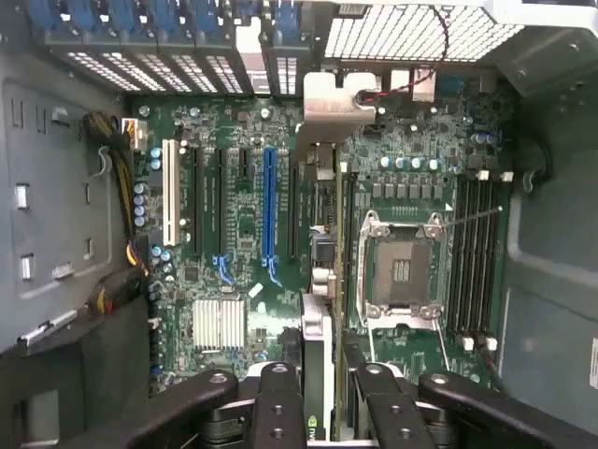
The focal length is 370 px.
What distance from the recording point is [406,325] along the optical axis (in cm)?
31.6

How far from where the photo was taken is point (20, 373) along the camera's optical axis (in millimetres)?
186

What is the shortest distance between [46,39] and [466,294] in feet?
1.148

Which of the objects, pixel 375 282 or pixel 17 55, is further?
pixel 375 282

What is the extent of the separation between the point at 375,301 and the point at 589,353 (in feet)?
0.490

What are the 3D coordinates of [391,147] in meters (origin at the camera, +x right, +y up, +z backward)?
(0.079, 0.069, -0.311)

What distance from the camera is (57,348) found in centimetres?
19.9

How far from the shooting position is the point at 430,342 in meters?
0.329

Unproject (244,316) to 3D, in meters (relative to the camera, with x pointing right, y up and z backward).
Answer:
(-0.047, -0.076, -0.322)

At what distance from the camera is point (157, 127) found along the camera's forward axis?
0.308 m

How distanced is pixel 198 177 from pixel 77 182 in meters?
0.093

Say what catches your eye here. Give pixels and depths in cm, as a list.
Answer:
- CPU socket (401, 271): 32.1 cm
- small finned heatsink (220, 324): 32.1 cm
- gpu (318, 359): 13.2 cm

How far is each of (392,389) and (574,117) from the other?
9.76 inches

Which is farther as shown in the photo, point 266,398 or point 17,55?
point 17,55

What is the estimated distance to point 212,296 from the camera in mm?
322

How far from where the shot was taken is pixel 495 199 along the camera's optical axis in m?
0.313

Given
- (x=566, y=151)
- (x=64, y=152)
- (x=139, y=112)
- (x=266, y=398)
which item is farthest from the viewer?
(x=139, y=112)

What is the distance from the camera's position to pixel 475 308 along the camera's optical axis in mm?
322
